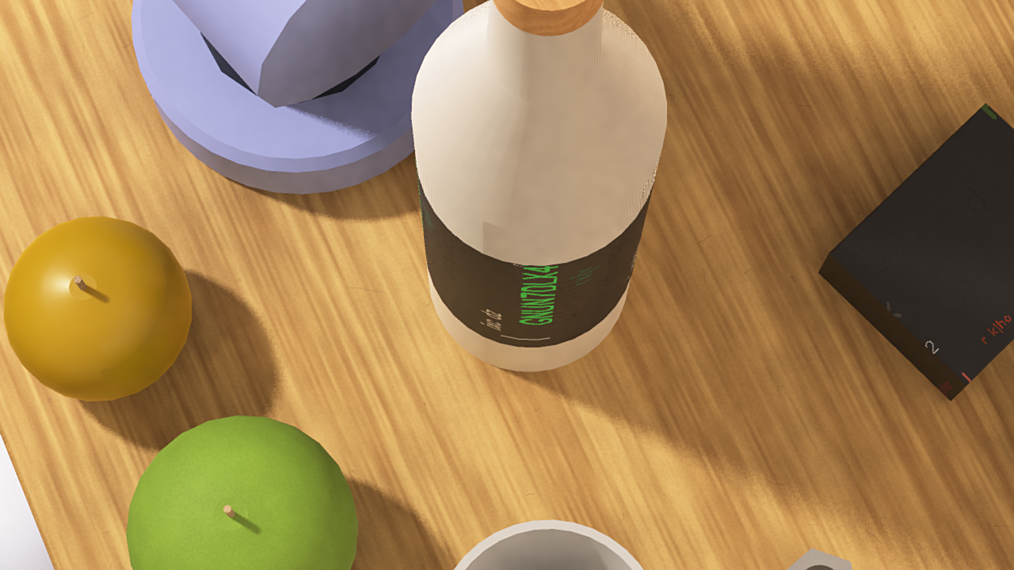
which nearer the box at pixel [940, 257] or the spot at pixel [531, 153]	the spot at pixel [531, 153]
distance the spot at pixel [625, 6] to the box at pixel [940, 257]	6 inches
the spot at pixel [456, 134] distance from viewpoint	24 inches
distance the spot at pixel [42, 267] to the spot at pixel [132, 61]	5 inches
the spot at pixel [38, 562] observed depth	58 inches
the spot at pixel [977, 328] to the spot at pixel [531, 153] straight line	10 inches
